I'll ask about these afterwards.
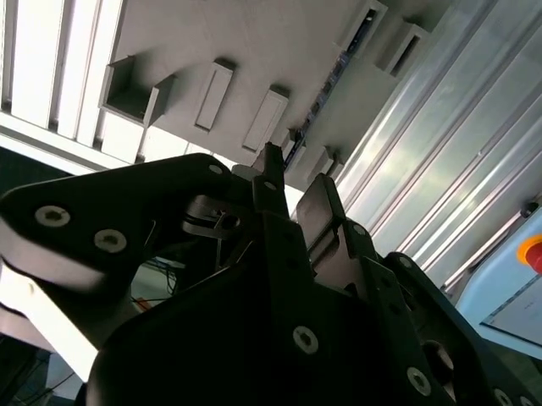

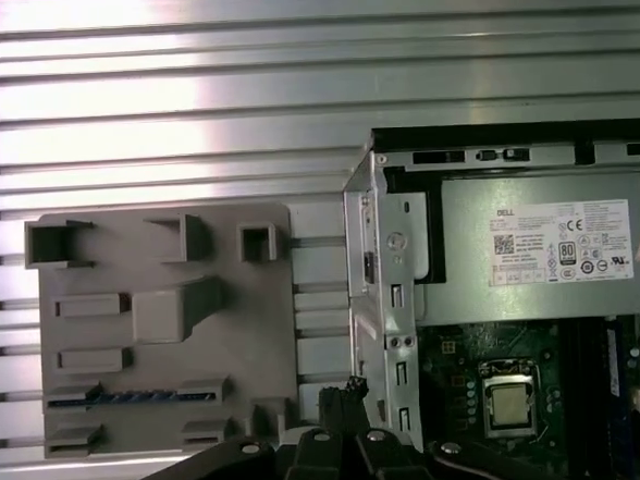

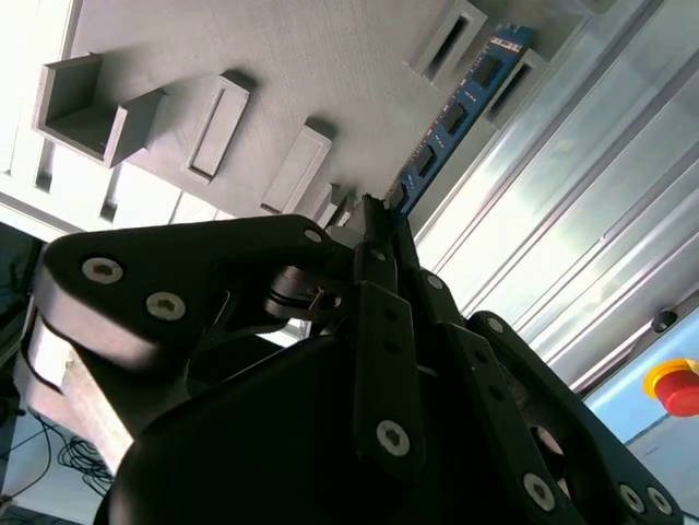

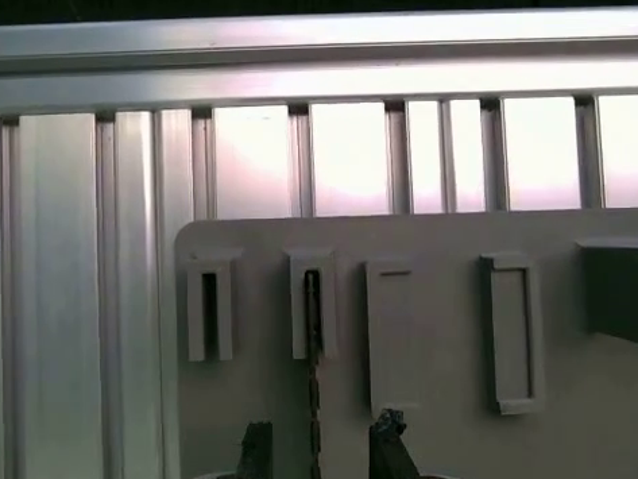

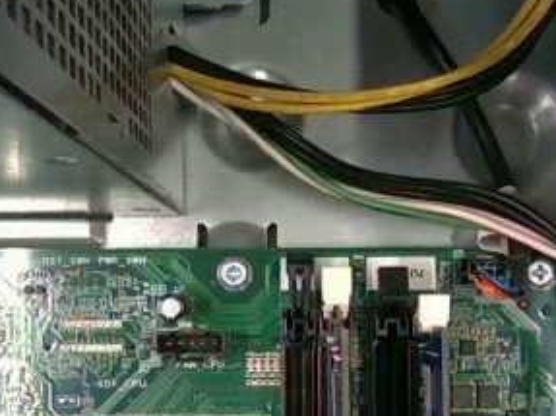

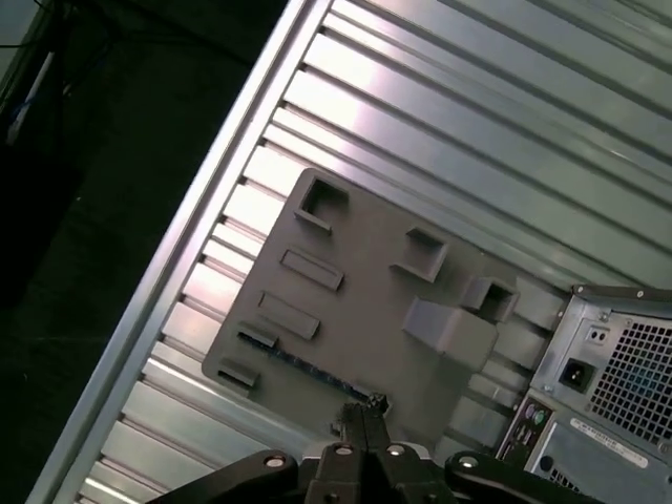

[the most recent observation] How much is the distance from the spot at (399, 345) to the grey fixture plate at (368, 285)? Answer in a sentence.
My estimate is 6.1 centimeters.

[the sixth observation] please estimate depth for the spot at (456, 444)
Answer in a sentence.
The spot at (456, 444) sits about 37.2 centimeters away.

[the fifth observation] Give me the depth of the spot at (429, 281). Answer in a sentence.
The camera is 18.0 centimeters from the spot at (429, 281).

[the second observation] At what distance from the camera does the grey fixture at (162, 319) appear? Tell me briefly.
Close to 23.2 centimeters.

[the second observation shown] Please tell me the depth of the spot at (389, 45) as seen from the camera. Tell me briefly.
Approximately 38.8 centimeters.

